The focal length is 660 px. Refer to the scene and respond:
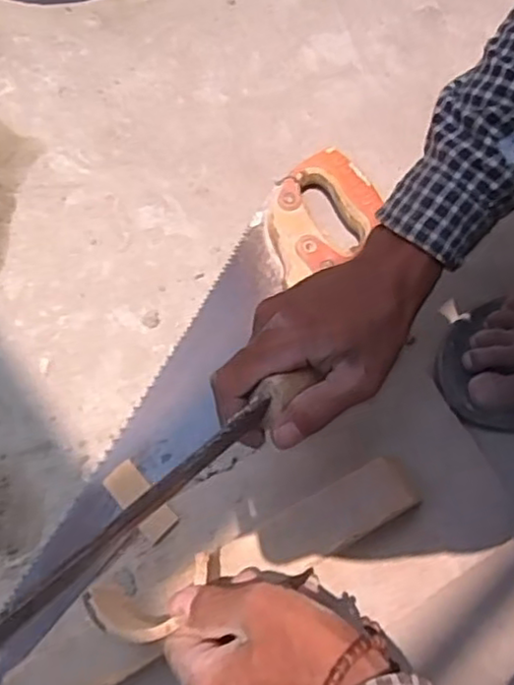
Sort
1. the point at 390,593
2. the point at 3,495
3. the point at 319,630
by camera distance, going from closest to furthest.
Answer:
1. the point at 319,630
2. the point at 390,593
3. the point at 3,495

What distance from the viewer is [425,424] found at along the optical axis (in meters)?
0.544

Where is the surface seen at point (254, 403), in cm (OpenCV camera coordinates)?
(0.0, 3.1, 36.4)

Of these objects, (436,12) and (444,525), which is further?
(436,12)

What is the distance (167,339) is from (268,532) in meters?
0.201

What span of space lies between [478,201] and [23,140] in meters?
0.483

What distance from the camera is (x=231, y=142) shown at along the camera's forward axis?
665 mm

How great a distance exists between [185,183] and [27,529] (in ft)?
1.086

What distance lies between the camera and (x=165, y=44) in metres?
0.716

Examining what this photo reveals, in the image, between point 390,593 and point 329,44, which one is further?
point 329,44

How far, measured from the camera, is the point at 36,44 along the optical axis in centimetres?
71.5

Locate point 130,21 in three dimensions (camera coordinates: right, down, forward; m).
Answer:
(-0.143, -0.363, 0.724)

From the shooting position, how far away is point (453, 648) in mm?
492

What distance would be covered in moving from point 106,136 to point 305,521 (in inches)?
17.05

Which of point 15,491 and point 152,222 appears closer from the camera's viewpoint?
point 15,491

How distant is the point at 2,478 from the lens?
555 mm

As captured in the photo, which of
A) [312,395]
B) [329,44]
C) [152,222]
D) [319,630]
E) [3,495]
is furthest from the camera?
[329,44]

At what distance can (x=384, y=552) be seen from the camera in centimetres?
51.0

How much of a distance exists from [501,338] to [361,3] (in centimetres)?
44.5

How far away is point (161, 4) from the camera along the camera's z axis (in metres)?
0.730

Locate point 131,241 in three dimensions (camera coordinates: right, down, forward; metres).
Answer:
(-0.117, -0.097, 0.630)

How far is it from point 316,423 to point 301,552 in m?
0.127

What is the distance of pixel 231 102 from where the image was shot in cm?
67.9
